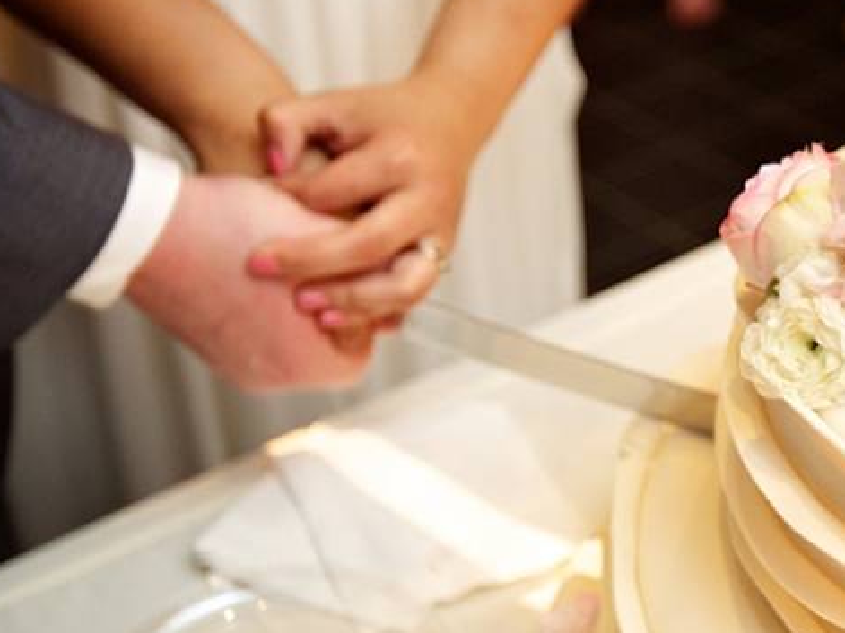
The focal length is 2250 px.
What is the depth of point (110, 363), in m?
1.20
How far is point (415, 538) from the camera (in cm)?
91.2
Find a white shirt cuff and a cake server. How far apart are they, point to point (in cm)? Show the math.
White shirt cuff: at (131, 228), depth ≈ 89.3 cm
Cake server: at (560, 364), depth ≈ 92.2 cm
Difference across the image ≈ 17.8 cm
Depth difference = 92.2 - 89.3 = 2.9 cm
Distance = √(difference across the image² + depth difference²) = √(17.8² + 2.9²) = 18.0 cm
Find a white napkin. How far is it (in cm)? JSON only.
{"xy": [397, 515], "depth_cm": 92.5}
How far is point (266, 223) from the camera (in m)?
0.94
